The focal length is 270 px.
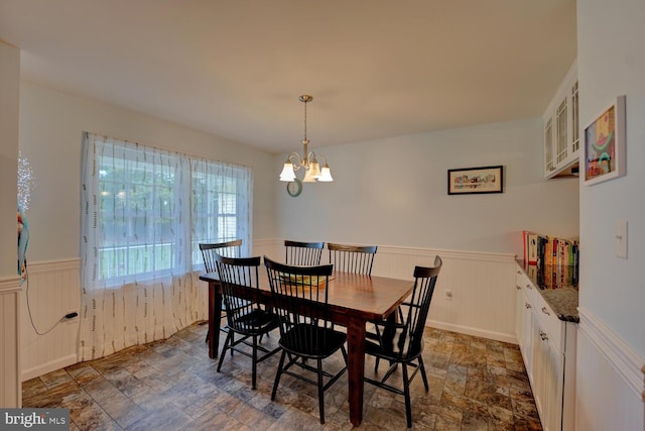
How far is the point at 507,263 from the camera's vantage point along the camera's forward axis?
9.45 feet

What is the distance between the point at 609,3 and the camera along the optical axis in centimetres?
98

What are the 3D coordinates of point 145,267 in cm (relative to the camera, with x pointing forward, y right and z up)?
(283, -185, -55)

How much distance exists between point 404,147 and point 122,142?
123 inches

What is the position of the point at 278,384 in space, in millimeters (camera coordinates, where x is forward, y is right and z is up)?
(2039, -330, -1268)

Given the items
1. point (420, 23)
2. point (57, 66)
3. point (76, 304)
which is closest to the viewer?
point (420, 23)

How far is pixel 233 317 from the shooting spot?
2.30 m

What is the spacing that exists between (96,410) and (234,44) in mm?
2538

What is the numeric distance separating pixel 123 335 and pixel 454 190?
3816 mm

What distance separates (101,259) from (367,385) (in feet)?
8.56

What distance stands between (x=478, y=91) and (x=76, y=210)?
11.7 ft

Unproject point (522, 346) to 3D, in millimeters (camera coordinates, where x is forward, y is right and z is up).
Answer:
(2449, 1810, -1186)

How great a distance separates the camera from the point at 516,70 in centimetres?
189

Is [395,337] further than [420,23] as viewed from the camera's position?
Yes

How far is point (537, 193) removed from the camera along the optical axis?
2.76 m

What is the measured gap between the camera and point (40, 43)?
5.43 ft

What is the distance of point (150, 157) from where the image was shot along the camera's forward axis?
287 cm

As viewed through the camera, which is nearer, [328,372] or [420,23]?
[420,23]

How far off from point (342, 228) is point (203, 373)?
2399 millimetres

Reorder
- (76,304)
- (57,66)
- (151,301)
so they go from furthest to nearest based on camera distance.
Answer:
(151,301)
(76,304)
(57,66)

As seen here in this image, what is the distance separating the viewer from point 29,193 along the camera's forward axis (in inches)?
84.7

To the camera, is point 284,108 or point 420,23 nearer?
point 420,23

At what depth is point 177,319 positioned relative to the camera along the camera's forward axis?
310cm
